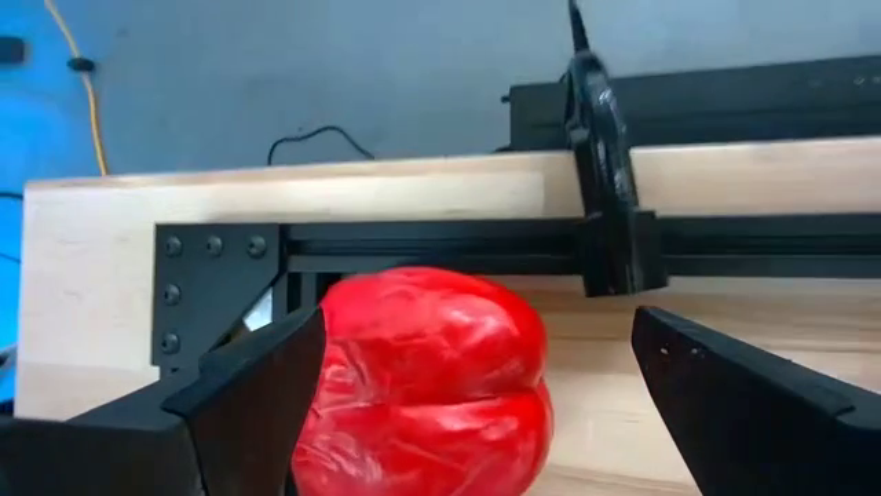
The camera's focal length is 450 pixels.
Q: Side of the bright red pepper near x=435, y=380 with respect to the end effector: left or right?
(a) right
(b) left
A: b
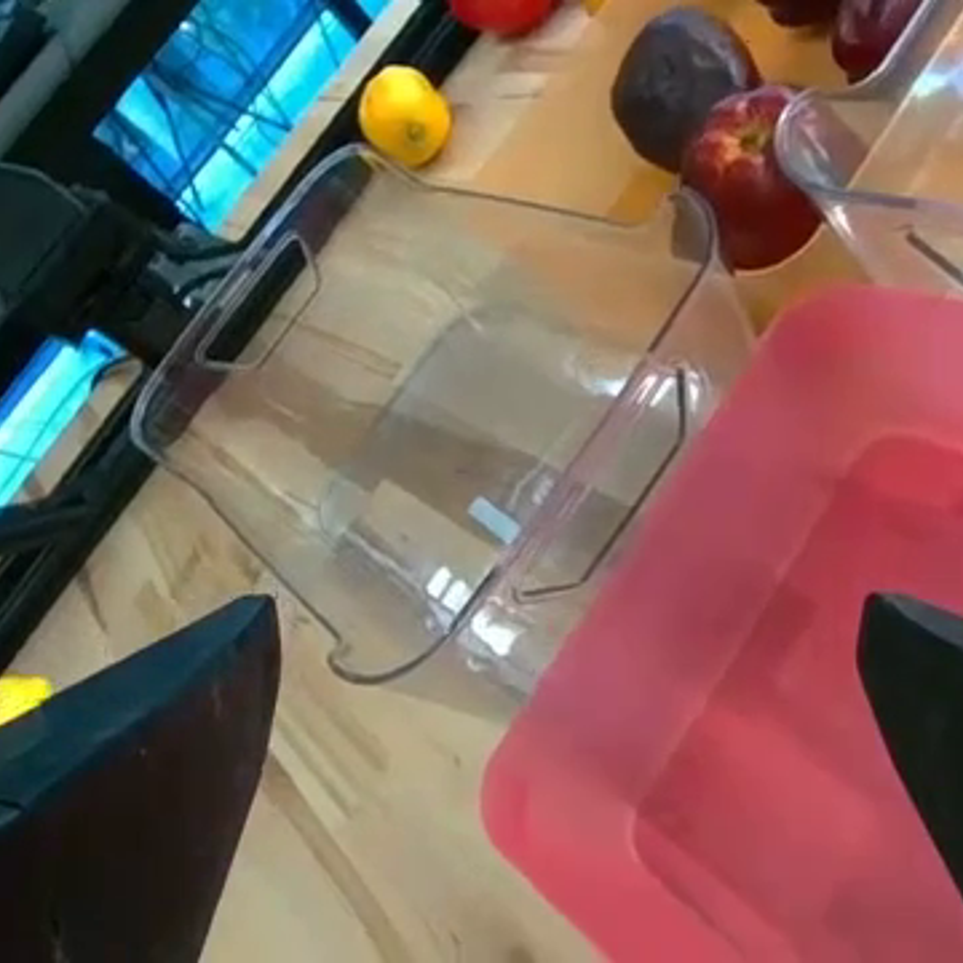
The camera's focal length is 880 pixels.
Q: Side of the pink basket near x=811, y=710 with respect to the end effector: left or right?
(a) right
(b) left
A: a
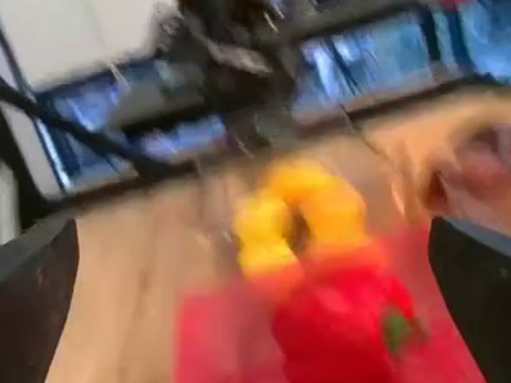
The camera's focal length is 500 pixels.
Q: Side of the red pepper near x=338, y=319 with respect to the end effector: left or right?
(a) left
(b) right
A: b
